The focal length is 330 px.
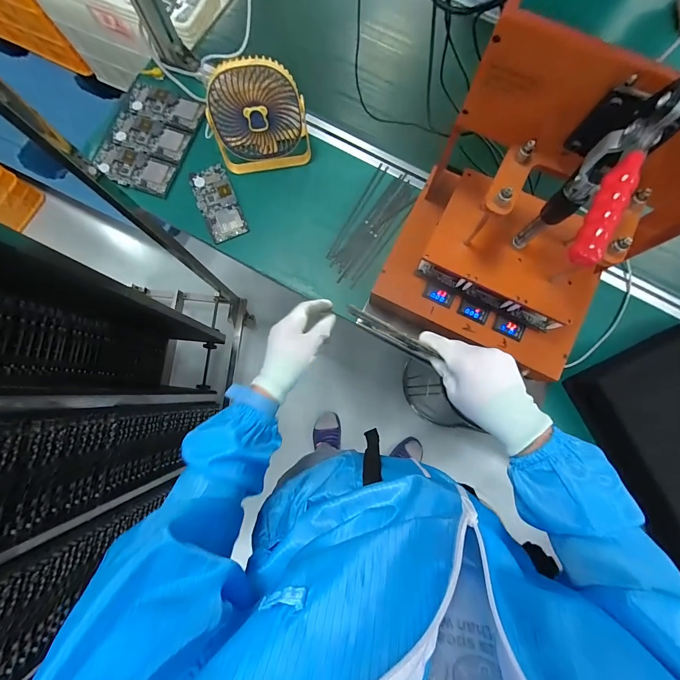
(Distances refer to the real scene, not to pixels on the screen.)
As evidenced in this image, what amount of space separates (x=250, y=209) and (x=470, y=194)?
0.398 metres

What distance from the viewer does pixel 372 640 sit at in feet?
0.626

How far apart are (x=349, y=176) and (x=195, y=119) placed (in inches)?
13.33

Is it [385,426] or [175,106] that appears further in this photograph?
[385,426]

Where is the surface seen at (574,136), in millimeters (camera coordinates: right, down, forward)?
(241, -209, 340)

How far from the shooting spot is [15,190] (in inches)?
52.15

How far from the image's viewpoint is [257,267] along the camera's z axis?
2.020ft

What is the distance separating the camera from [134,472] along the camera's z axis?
698 millimetres

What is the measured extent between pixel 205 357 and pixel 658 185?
1.183 meters

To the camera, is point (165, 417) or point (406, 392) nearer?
point (165, 417)

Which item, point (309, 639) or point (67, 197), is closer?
point (309, 639)

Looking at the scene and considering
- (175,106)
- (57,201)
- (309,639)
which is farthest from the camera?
(57,201)

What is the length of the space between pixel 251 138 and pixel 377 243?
0.299 meters

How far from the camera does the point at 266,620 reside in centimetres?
21.0

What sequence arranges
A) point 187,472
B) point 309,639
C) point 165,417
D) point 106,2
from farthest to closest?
point 106,2
point 165,417
point 187,472
point 309,639

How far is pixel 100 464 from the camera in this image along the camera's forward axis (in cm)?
58.4

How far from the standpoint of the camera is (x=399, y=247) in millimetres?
541

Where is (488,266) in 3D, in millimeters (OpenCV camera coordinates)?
(211, -105, 470)

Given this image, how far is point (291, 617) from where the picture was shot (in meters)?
0.210

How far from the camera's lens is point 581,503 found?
0.294 metres

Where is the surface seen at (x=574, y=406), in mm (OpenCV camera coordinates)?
(414, 118, 585)

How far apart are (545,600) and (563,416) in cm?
44.2

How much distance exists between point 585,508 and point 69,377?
3.105ft
